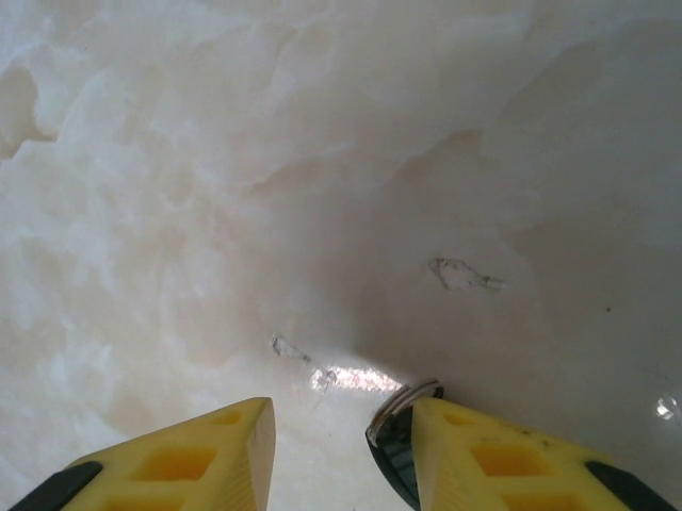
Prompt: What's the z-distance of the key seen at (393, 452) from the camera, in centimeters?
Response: 10cm.

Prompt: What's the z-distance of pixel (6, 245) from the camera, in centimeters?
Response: 16cm.

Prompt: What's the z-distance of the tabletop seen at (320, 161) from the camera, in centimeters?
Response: 10cm.

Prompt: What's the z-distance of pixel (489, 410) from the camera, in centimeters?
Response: 10cm.

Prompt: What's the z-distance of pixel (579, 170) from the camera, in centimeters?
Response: 8cm.

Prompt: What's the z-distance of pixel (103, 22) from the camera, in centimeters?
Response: 12cm.

